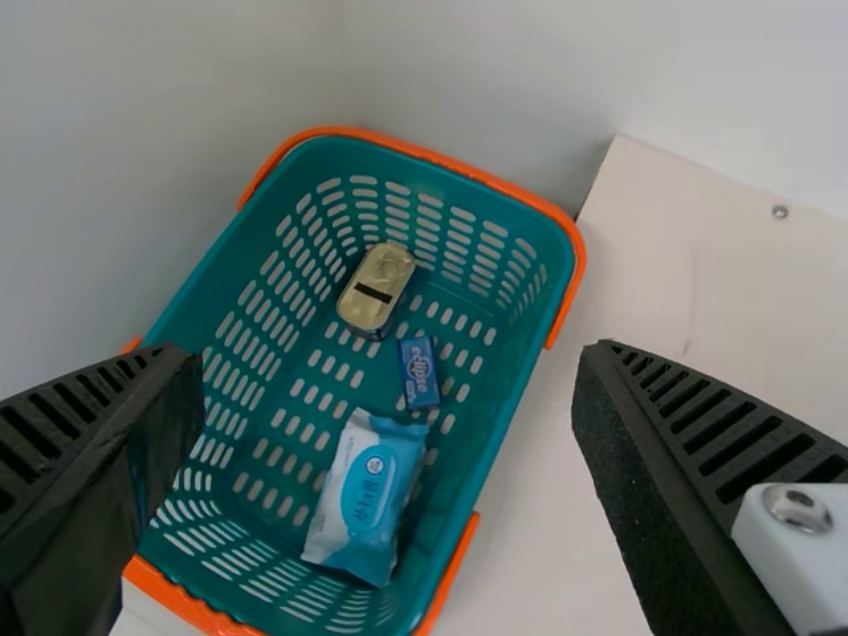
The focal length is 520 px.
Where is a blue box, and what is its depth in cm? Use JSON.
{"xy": [418, 372], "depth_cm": 54.3}
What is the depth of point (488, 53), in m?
0.505
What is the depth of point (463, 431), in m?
0.499
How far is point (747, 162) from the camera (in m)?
0.476
